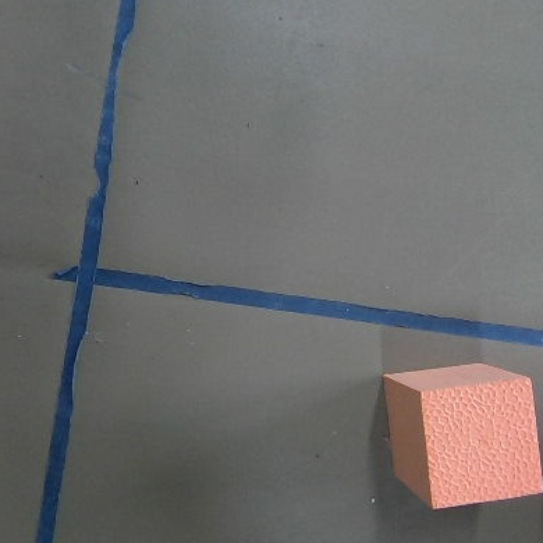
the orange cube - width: 7.8cm.
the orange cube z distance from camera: 32.6cm.
